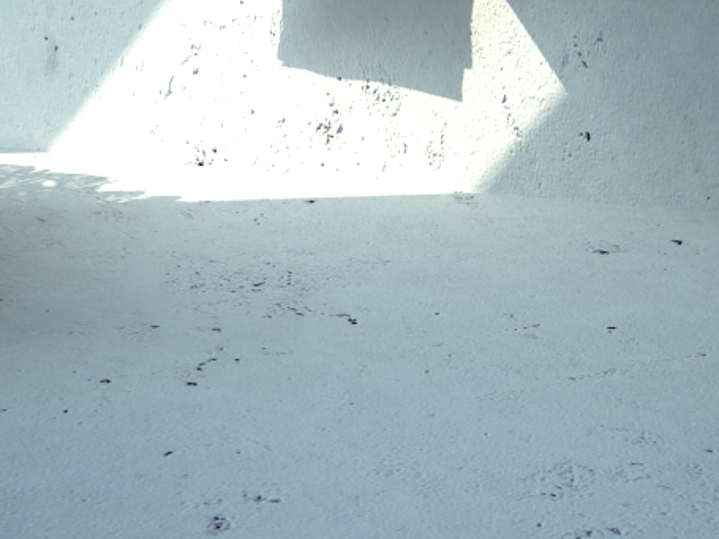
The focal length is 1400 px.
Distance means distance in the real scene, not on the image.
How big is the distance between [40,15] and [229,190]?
1.94 feet

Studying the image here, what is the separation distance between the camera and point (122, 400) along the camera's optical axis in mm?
1955

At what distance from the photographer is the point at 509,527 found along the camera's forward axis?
5.41ft

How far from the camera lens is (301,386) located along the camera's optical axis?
201 centimetres

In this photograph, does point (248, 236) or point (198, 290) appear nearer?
point (198, 290)

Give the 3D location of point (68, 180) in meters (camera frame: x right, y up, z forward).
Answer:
(-0.60, 0.19, 2.97)

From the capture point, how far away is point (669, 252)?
266cm

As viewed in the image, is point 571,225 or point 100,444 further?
point 571,225

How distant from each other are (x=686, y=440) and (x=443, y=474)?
1.16ft

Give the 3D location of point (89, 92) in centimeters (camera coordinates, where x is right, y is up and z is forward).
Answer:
(-59, 39, 313)

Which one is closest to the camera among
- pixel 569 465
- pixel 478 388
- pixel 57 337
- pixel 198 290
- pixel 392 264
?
pixel 569 465

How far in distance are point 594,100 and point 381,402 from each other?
1.17 m

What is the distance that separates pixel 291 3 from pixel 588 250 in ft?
2.78

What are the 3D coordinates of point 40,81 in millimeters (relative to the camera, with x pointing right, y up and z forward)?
(-697, 415, 3143)

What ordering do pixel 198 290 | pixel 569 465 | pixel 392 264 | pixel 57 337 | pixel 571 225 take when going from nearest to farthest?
pixel 569 465 → pixel 57 337 → pixel 198 290 → pixel 392 264 → pixel 571 225

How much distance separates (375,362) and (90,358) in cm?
41

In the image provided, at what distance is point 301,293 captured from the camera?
7.80 ft

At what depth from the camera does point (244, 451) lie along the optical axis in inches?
71.7

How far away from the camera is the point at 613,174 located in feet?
9.65

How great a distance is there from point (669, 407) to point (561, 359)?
0.70 ft

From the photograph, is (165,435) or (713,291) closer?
(165,435)

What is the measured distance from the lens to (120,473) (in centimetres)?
176

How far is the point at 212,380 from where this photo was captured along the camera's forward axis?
79.9 inches
